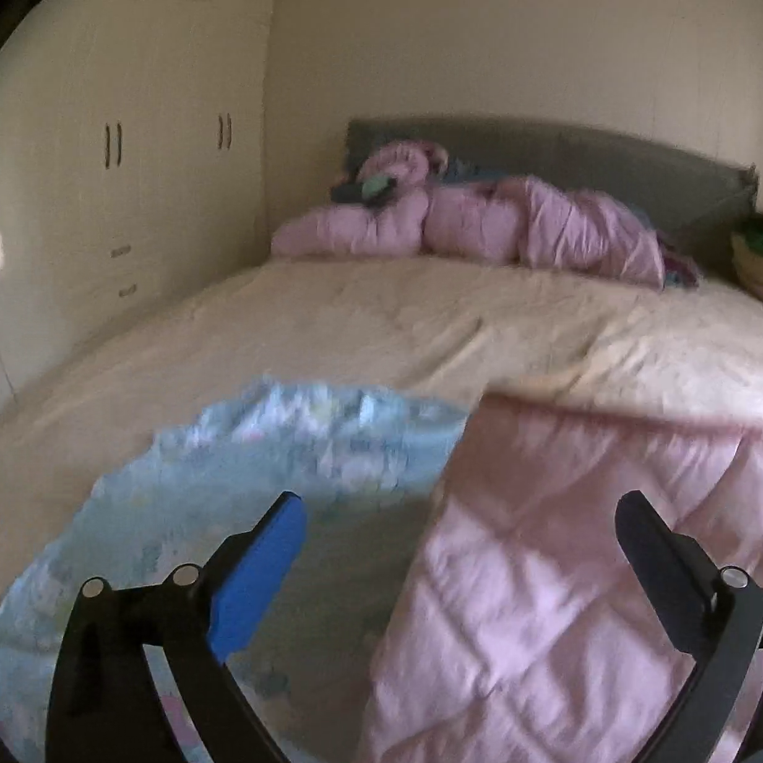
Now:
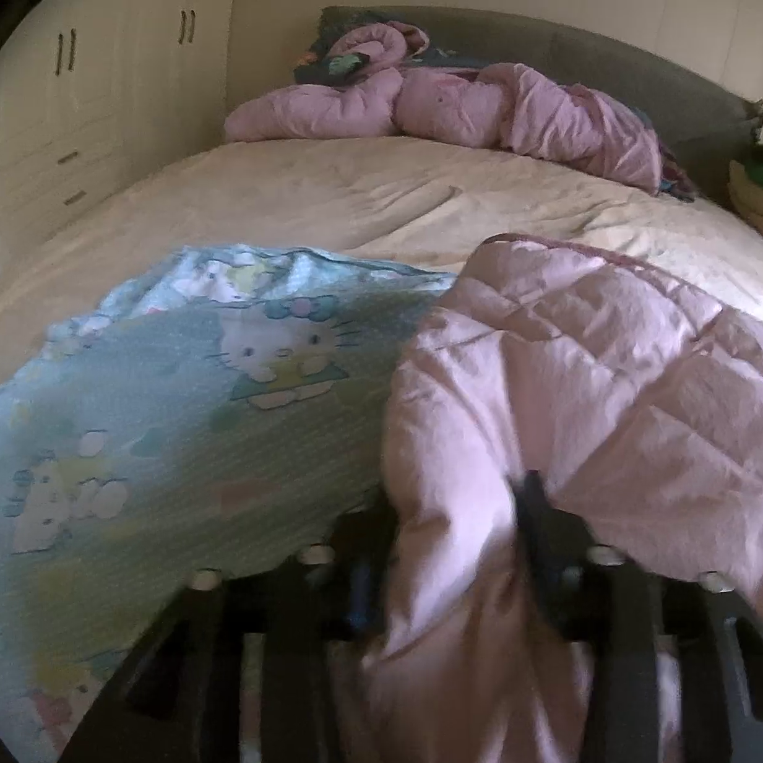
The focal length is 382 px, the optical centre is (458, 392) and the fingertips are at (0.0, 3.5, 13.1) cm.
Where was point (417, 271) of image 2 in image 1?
[454, 411]
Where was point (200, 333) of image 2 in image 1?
[300, 457]
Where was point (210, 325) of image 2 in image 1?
[307, 451]
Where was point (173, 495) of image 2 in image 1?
[299, 567]
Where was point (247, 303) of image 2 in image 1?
[330, 434]
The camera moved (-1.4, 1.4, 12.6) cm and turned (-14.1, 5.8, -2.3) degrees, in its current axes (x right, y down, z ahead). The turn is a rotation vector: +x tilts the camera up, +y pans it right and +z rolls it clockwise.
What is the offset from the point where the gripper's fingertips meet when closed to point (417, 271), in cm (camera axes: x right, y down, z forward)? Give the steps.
In image 1: (454, 411)
Lens distortion: too large to triangulate
Depth ~ 32.7 cm
Right of the camera ~ -3.7 cm
Down from the camera ~ -10.8 cm
Offset = (right, down, depth) - fingertips = (-3.7, -10.8, 32.7) - (0.0, 3.5, 13.1) = (-3.7, -14.3, 19.6) cm
Would the fingertips close on that exact spot? no
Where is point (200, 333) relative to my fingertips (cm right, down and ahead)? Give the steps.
In image 1: (300, 457)
Lens distortion: too large to triangulate
Depth ~ 23.5 cm
Right of the camera ~ -19.2 cm
Down from the camera ~ -4.4 cm
Offset = (right, down, depth) - fingertips = (-19.2, -4.4, 23.5) - (0.0, 3.5, 13.1) = (-19.2, -7.9, 10.4) cm
Would the fingertips close on that exact spot? no
